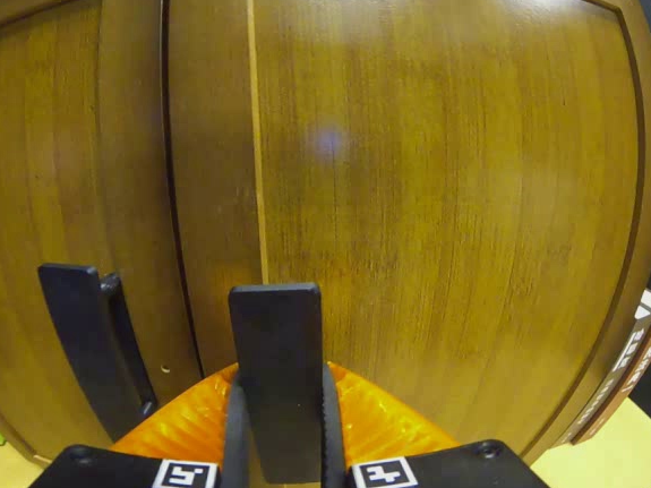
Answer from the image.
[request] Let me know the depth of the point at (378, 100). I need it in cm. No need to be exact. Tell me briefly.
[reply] The point at (378, 100) has a depth from the camera of 13cm.
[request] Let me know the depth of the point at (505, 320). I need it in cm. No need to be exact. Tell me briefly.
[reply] The point at (505, 320) has a depth from the camera of 17cm.
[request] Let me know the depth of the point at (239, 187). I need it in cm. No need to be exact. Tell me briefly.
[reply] The point at (239, 187) has a depth from the camera of 14cm.
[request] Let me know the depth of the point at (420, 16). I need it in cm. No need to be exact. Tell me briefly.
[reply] The point at (420, 16) has a depth from the camera of 12cm.
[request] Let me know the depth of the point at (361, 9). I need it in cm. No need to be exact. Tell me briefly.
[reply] The point at (361, 9) has a depth from the camera of 12cm.
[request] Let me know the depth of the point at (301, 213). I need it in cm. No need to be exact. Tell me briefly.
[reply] The point at (301, 213) has a depth from the camera of 15cm.
